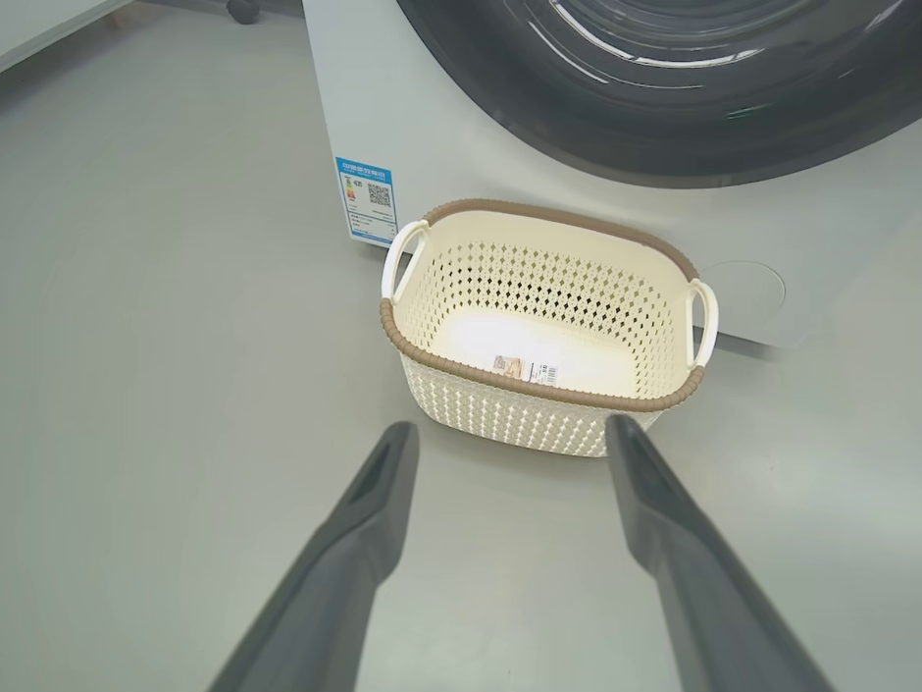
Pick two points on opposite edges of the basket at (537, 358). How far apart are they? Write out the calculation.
Real size ≈ 24.0 cm
Edge pixels: (519, 446), (569, 212)
Size in pixels = √((569 - 519)² + (446 - 212)²) = 239 px
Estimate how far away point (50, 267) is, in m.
0.56
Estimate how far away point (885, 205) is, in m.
0.40
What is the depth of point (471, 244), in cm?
51.4
